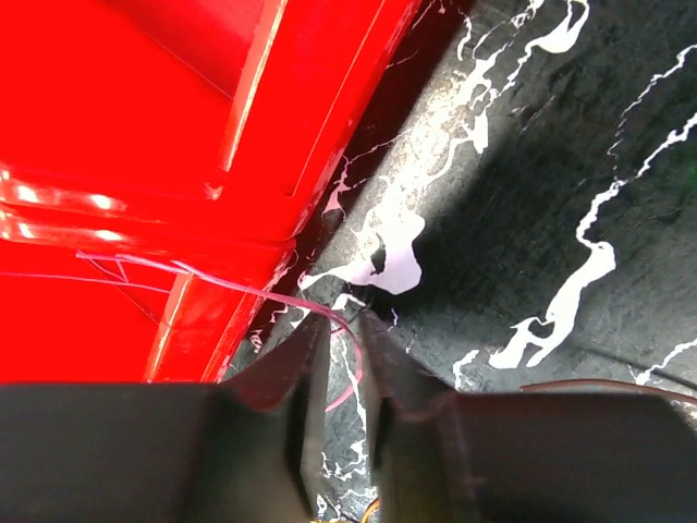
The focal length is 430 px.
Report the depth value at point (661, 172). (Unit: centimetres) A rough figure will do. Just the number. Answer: 10
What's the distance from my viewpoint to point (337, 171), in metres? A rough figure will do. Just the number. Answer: 0.14
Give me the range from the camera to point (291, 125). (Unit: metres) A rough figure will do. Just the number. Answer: 0.09
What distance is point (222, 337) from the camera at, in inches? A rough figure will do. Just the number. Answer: 6
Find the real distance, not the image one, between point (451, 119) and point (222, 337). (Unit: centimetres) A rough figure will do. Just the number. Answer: 10
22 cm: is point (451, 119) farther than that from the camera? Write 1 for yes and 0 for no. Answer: 0
